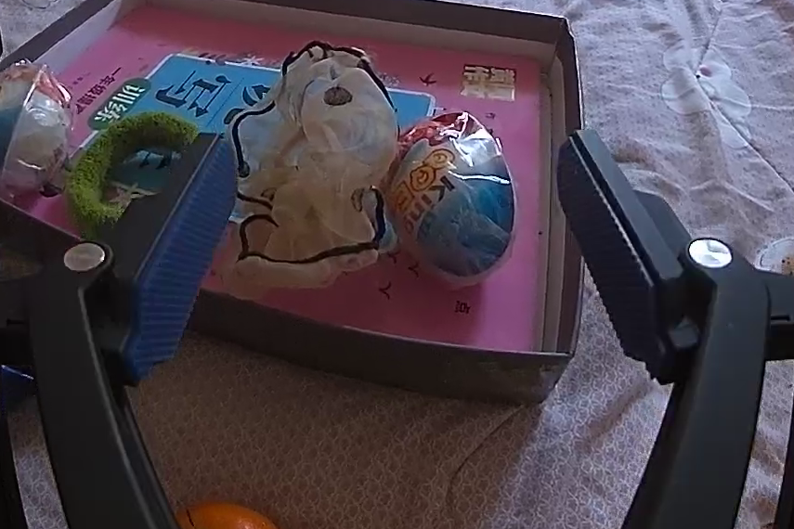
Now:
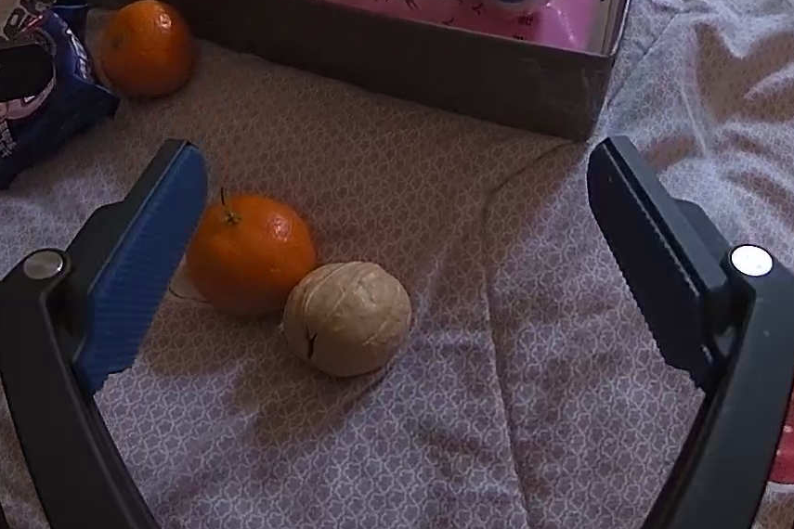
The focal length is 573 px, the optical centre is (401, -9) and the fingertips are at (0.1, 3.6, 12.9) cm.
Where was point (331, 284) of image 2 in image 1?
out of view
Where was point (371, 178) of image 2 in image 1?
[330, 470]
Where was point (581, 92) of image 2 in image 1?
[538, 380]
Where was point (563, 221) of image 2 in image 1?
[528, 496]
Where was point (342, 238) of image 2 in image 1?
[310, 527]
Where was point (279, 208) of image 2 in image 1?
[245, 514]
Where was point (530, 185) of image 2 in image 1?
[490, 460]
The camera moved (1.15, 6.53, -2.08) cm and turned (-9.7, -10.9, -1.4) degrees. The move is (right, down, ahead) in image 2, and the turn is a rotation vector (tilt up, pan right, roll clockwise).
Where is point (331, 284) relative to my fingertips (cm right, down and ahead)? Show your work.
Same point in image 1: out of view, so can't triangulate
Depth ≈ 13.0 cm
Right of the camera ≈ -1.8 cm
Down from the camera ≈ 7.4 cm
From the fingertips = (right, down, depth) - fingertips = (-1.8, 7.4, 13.0) - (0.1, 3.6, 12.9) = (-1.9, 3.8, 0.1) cm
Between the fingers? no
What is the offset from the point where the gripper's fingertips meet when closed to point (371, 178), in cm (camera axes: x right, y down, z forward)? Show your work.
Same point in image 1: (330, 470)
Lens distortion: too large to triangulate
Depth ≈ 17.9 cm
Right of the camera ≈ -1.0 cm
Down from the camera ≈ 6.1 cm
From the fingertips = (right, down, depth) - fingertips = (-1.0, 6.1, 17.9) - (0.1, 3.6, 12.9) = (-1.1, 2.5, 5.0) cm
Between the fingers? no
